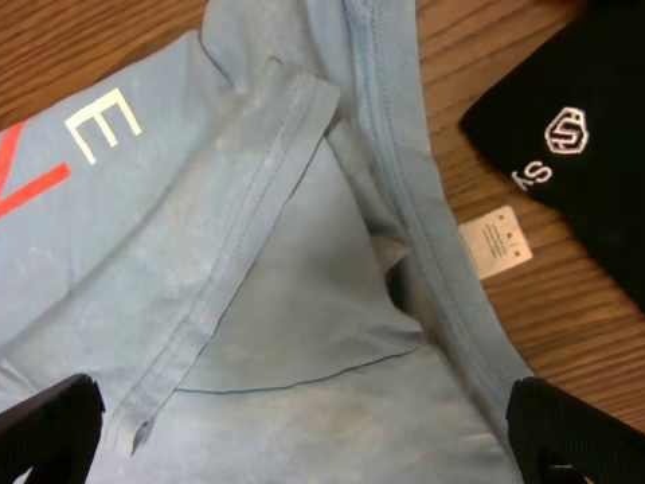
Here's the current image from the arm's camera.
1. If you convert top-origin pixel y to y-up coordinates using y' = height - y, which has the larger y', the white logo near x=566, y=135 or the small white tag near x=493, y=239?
the white logo
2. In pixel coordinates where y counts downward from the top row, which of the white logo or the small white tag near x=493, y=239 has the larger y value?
the small white tag
